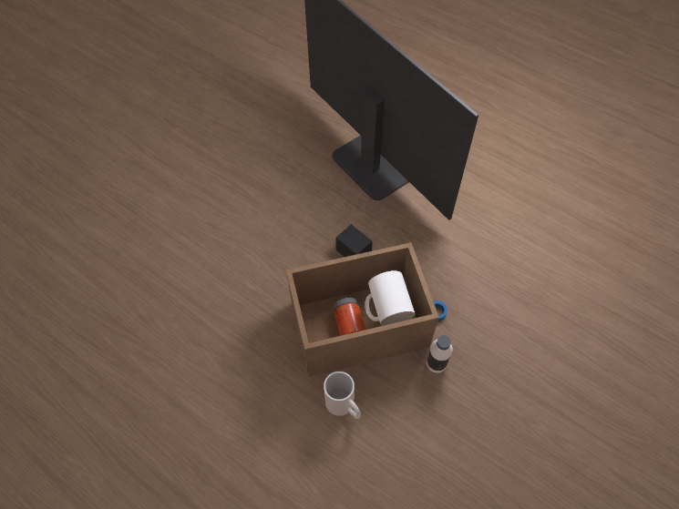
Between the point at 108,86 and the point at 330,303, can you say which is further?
the point at 108,86

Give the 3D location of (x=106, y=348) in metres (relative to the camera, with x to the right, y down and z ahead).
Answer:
(-0.566, 0.228, 1.469)

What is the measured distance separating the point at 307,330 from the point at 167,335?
0.34m

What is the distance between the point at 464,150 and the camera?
133.9 centimetres

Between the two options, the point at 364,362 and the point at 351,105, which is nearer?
the point at 364,362

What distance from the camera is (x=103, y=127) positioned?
184.2cm

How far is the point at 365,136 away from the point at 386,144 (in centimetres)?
6.3

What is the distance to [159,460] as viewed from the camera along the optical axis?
4.365 feet

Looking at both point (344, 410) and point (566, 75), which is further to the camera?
point (566, 75)

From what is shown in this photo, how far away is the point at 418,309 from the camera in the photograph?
1.44 m

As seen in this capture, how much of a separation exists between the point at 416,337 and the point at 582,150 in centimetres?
83.3

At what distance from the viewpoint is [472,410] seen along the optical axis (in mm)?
1380

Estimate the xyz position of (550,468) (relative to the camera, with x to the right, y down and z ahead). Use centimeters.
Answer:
(46.1, 46.7, 131.2)

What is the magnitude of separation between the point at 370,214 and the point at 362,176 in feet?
0.42

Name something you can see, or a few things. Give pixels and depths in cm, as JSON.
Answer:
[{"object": "monitor", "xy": [385, 106], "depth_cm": 151.7}, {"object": "mug", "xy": [338, 391], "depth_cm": 140.3}, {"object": "jar", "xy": [348, 316], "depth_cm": 143.3}, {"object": "bottle", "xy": [439, 354], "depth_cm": 134.3}]

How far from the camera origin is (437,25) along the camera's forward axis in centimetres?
206.7

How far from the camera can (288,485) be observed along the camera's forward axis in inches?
51.16

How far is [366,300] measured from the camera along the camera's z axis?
1.41 m
